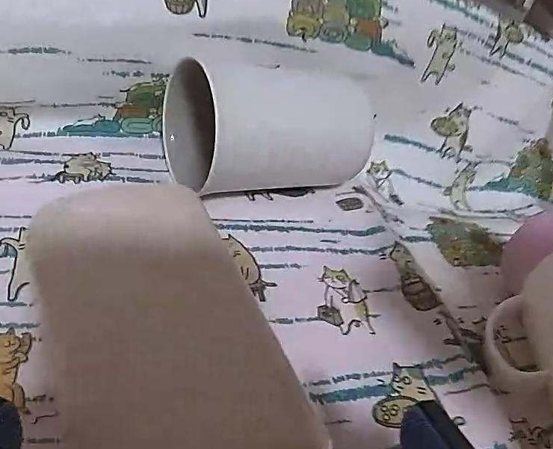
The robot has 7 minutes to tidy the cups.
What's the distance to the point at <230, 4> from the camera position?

Somewhere near 262 millimetres.

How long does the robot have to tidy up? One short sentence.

It has 7 minutes.

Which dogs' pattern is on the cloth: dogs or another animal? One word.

Cats

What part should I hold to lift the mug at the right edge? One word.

Handle

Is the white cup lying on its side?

Yes, it's on its side.

